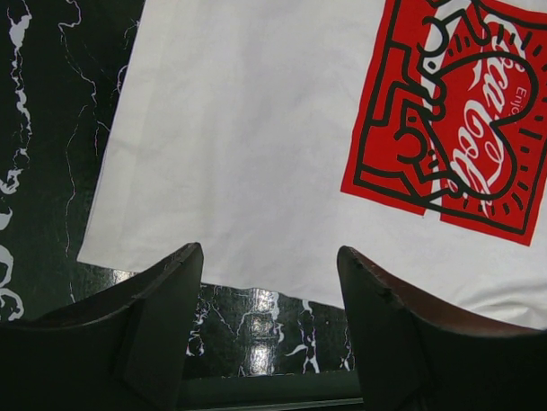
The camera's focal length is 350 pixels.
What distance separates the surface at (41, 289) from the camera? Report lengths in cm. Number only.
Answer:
29.6
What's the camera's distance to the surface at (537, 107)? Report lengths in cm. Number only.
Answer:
40.4
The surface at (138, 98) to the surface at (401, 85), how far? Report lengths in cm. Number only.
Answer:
26.0
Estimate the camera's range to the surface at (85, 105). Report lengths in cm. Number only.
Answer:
30.0
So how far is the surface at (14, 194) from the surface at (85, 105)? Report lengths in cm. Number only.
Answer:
9.5
